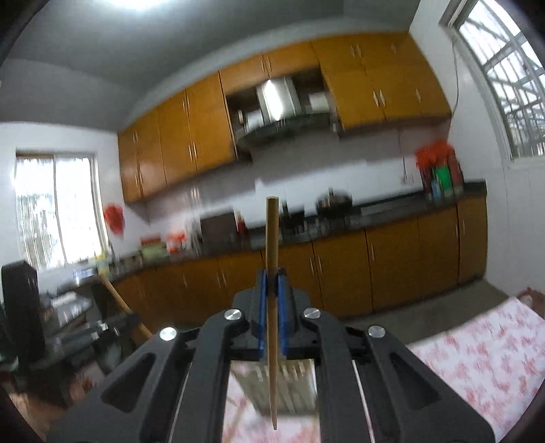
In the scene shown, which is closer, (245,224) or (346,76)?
(346,76)

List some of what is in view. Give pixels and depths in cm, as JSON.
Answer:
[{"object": "utensil holder", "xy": [290, 388], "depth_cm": 27.0}]

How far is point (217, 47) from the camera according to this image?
1659 mm

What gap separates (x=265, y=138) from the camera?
69.26 inches

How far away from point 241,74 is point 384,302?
230.8 centimetres

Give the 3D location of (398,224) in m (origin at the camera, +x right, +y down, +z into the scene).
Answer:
(0.888, 0.016, 1.264)

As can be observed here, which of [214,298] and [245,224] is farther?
[245,224]

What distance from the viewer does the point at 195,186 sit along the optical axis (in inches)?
90.25

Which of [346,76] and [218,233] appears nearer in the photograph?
[346,76]

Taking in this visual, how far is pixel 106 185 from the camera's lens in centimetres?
193.2

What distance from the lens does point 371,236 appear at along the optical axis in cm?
132.6

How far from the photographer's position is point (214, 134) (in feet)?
5.657

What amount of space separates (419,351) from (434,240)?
47.80 inches

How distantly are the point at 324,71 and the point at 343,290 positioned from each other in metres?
1.806

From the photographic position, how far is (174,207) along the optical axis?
2408 mm

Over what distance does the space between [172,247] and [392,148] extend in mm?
2578

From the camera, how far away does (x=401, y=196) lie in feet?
5.642

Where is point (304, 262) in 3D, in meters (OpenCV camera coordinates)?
(0.241, 0.287, 1.471)
